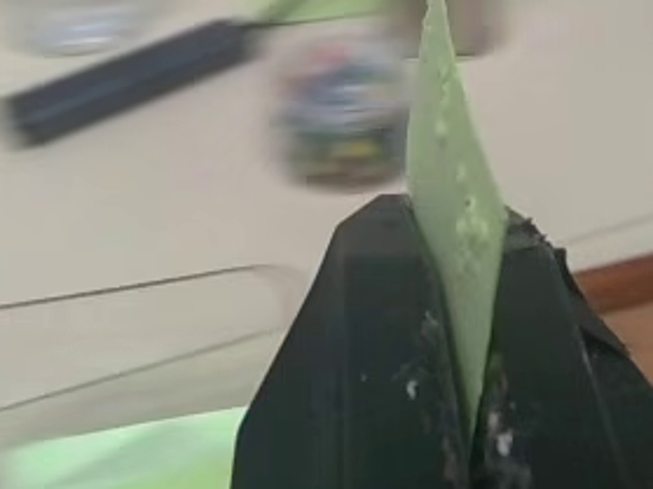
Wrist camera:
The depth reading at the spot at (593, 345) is 7.1cm.
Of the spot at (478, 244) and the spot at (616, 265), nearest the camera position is the spot at (478, 244).
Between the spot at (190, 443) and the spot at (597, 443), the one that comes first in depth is the spot at (597, 443).
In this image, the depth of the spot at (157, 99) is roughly 42.8cm.
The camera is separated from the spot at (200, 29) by 45.2cm.
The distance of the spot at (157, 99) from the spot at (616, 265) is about 22.7cm.
